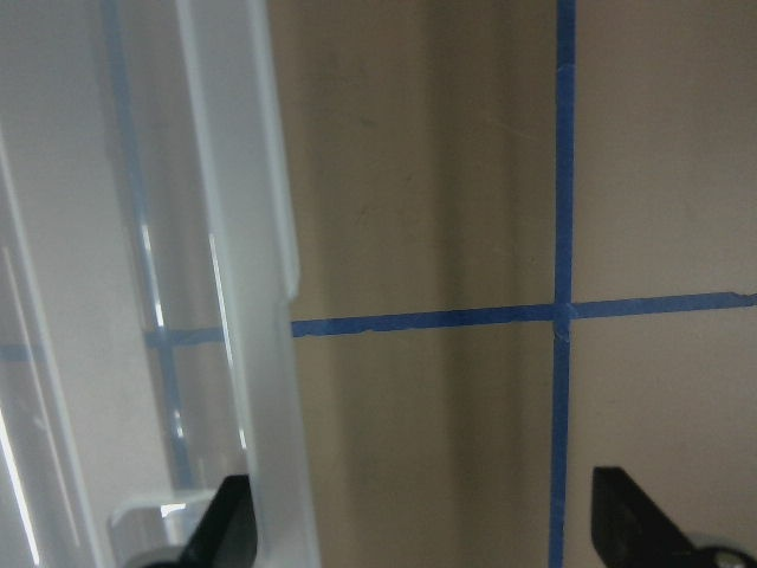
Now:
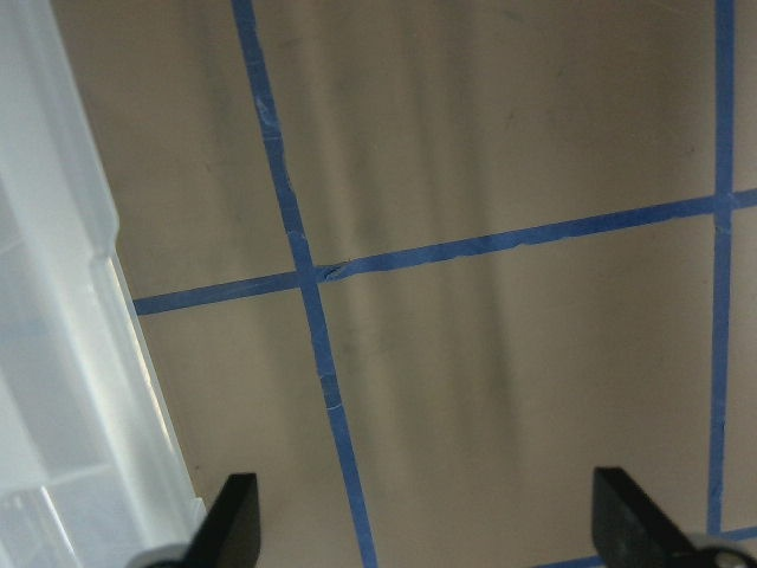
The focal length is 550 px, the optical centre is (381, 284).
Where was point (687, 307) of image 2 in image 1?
[527, 406]
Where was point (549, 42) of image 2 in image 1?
[400, 149]
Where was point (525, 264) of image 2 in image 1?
[372, 349]
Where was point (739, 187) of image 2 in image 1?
[578, 299]
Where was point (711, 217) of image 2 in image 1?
[551, 323]
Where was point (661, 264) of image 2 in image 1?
[502, 363]
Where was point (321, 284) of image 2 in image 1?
[175, 348]
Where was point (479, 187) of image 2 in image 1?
[330, 273]
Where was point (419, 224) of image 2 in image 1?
[271, 300]
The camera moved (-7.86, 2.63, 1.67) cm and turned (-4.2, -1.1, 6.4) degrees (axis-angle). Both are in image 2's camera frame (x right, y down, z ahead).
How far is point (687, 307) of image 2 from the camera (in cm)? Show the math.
In image 1: (527, 406)
Lens distortion: small
With the camera's turn undone = (527, 406) rotated by (4.2, 1.1, -6.4) degrees = (547, 348)
Shift in x = 547 - 687 = -140 px
Pixels from centre = 547 - 381 = 166 px
Depth = (focal length * move right - pixels from centre * move ahead) / shift = (550 * (-7.86) - 166 * 1.67) / (-140) = (-4323 - 277.22) / (-140) = -4600.22 / (-140) = 32.9 cm
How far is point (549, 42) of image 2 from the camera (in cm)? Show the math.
In image 1: (400, 149)
Lens distortion: small
With the camera's turn undone = (400, 149) rotated by (4.2, 1.1, -6.4) degrees = (393, 103)
Shift in x = 393 - 549 = -156 px
Pixels from centre = 393 - 381 = 12 px
Depth = (focal length * move right - pixels from centre * move ahead) / shift = (550 * (-7.86) - 12 * 1.67) / (-156) = (-4323 - 20.04) / (-156) = -4343.04 / (-156) = 27.8 cm
